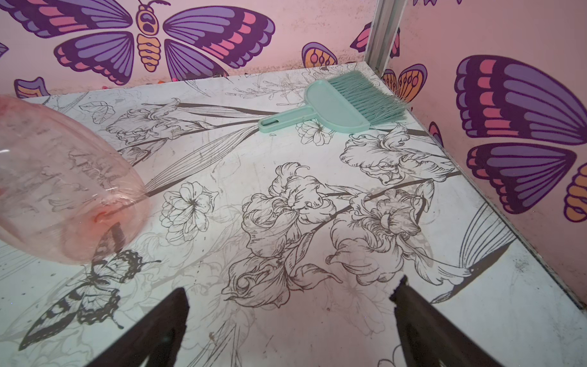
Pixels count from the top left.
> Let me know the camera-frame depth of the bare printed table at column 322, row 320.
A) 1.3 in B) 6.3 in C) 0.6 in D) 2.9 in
B
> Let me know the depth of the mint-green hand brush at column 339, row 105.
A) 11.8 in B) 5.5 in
A
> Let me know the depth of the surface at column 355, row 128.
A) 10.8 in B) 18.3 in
A
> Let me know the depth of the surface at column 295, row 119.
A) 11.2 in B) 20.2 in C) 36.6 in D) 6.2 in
A
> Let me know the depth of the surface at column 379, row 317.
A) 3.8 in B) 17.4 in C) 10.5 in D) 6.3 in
D
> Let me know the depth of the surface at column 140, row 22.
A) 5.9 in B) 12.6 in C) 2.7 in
B
